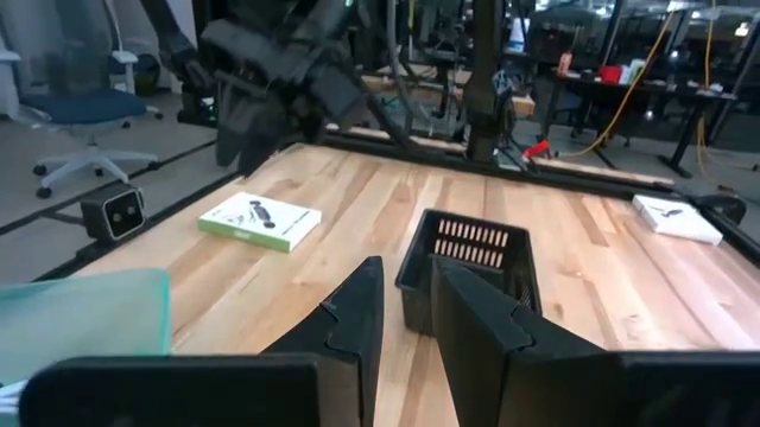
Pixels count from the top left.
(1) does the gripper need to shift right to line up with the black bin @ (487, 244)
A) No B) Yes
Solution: B
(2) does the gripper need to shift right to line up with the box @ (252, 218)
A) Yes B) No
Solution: B
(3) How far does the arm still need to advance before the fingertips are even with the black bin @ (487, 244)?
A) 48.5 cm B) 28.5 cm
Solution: B
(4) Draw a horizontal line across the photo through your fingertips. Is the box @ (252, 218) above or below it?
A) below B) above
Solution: B
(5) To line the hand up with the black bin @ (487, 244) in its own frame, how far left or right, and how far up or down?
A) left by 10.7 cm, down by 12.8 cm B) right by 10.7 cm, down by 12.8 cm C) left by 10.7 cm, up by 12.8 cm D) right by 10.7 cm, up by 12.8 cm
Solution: B
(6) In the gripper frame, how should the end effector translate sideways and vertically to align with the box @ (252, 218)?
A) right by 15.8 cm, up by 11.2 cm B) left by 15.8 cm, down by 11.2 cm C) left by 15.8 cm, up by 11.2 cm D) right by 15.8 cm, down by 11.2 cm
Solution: B
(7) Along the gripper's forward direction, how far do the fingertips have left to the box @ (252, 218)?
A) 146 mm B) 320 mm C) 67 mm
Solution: B
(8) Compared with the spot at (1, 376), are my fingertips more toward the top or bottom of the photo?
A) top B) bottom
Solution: A
